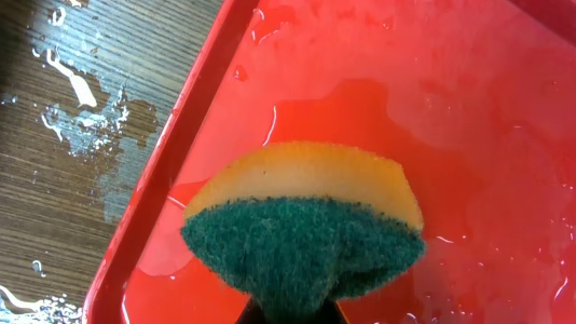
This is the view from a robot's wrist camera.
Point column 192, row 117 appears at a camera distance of 17.4 centimetres.
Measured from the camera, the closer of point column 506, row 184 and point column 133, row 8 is point column 133, row 8.
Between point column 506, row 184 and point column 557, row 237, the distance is 5.4 centimetres.
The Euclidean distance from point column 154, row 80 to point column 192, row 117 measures 2.8 centimetres.
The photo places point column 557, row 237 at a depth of 22.3 centimetres.
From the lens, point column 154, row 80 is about 17.8 centimetres away.
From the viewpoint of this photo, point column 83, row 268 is 17.5 centimetres away.
